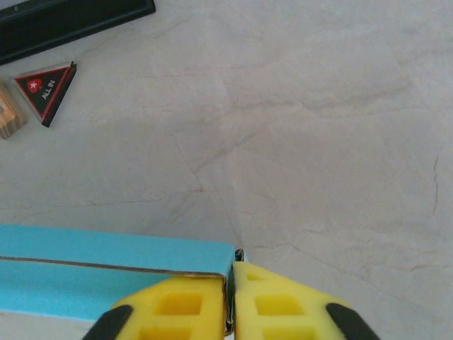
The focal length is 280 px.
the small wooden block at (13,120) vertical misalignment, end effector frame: Up by 0.1 cm
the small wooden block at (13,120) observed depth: 25.9 cm
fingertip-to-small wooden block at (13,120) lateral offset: Left by 20.0 cm
